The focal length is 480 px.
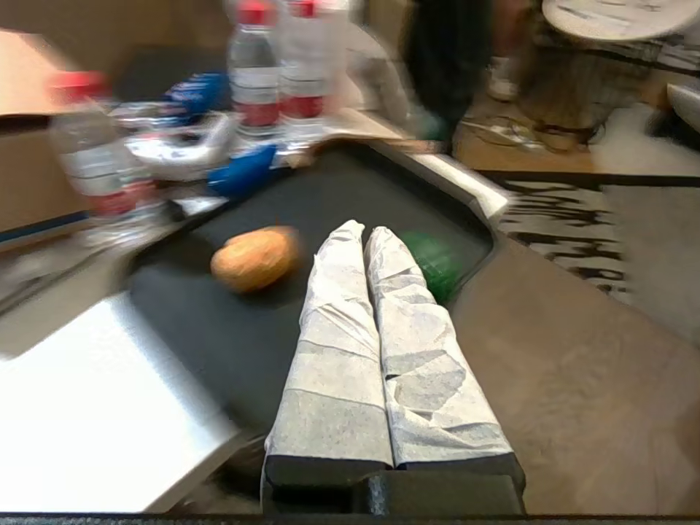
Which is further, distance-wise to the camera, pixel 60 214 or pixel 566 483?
pixel 566 483

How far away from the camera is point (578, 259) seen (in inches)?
71.12

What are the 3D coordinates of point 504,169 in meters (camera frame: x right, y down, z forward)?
(0.676, -0.409, 2.145)

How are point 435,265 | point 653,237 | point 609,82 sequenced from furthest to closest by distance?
point 609,82, point 653,237, point 435,265

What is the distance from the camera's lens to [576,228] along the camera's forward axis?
6.300 ft

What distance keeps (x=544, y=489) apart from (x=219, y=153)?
1.16 metres

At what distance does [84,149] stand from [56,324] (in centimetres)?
19.8

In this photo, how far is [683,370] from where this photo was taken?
1.52 m

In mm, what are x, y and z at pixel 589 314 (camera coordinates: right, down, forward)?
(798, 175, 1639)

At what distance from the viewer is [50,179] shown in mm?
522

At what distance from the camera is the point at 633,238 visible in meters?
1.91

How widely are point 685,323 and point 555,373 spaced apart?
535mm

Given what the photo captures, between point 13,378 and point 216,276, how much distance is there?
0.23m

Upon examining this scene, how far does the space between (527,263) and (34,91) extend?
1621 mm

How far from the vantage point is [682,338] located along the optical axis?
5.247 feet

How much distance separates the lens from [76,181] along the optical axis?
0.54m

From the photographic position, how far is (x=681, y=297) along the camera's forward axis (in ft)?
5.64

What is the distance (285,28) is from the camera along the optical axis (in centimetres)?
62.1

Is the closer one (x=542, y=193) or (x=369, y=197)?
(x=369, y=197)

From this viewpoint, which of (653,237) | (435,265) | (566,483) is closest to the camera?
(435,265)

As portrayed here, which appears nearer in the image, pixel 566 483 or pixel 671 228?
pixel 566 483

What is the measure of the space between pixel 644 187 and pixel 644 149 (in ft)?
0.96

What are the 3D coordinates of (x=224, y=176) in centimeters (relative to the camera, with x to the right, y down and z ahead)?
(-16.9, -11.6, 63.3)
